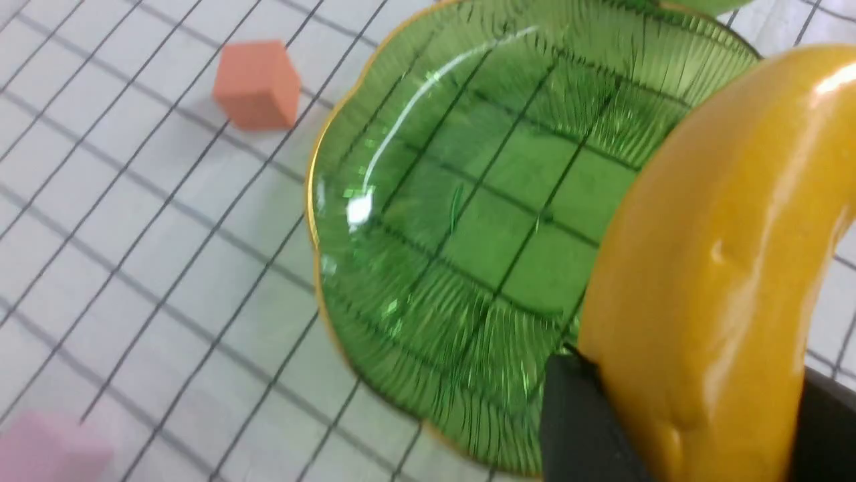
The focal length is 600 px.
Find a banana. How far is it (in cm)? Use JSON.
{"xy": [722, 268], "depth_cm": 9.3}
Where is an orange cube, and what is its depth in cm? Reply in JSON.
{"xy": [258, 84], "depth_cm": 33.6}
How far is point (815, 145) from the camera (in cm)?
9.4
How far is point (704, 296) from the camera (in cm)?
9.3
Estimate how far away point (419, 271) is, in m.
0.320
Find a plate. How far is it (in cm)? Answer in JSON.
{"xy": [468, 221], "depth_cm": 32.8}
